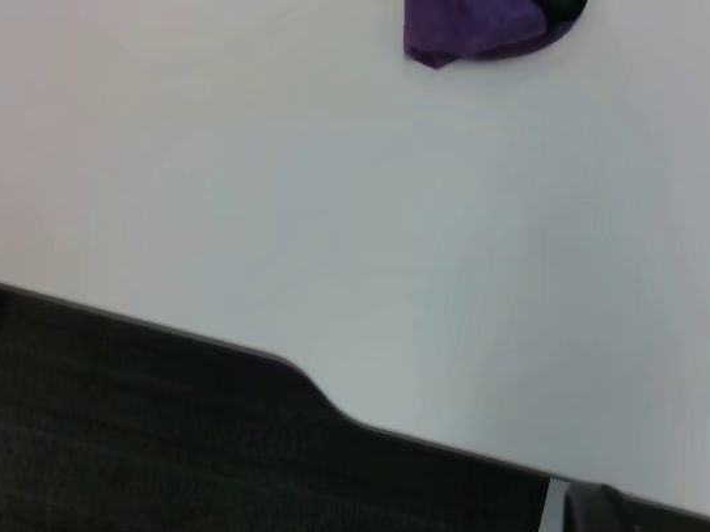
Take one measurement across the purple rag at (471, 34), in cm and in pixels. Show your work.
True size: about 10.3 cm
Endpoints: (405, 34), (563, 34)
Size in the image = 563 - 405 = 158 px
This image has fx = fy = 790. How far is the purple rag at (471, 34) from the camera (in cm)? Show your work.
Distance from the camera = focal length * true size / size in the image = 790 * 10.3 / 158 = 51.5 cm
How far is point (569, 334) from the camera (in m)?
0.464
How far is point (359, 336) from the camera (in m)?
0.459
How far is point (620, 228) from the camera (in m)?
0.483
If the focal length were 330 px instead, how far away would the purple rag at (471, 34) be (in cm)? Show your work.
Distance from the camera = focal length * true size / size in the image = 330 * 10.3 / 158 = 21.5 cm
